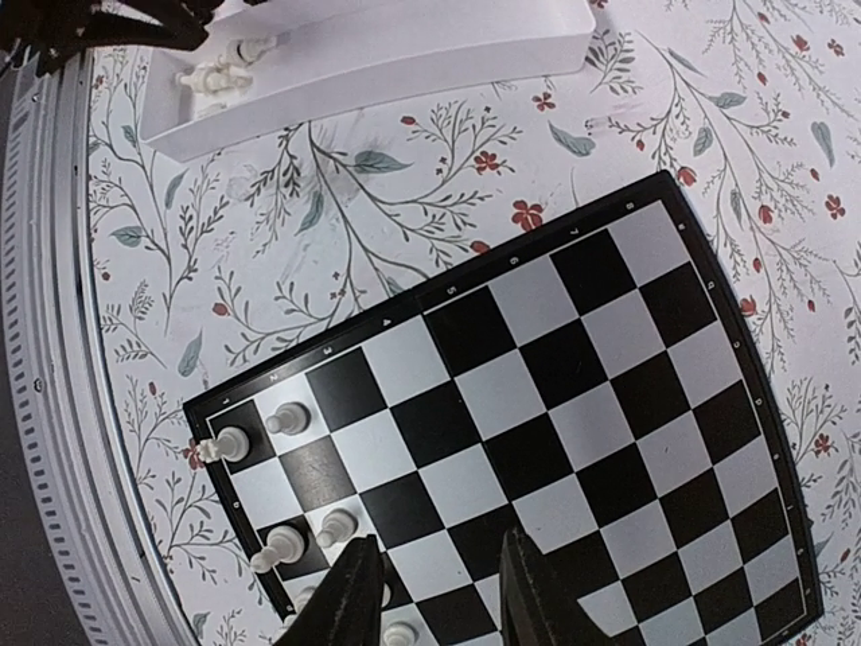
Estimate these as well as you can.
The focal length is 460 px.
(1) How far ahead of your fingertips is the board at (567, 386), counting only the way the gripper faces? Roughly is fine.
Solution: 10 cm
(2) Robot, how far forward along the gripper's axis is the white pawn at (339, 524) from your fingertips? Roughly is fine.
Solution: 8 cm
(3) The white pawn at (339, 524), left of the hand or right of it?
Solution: left
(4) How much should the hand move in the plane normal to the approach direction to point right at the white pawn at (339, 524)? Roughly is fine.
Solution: left 5 cm and down 9 cm
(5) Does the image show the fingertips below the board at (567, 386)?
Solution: yes
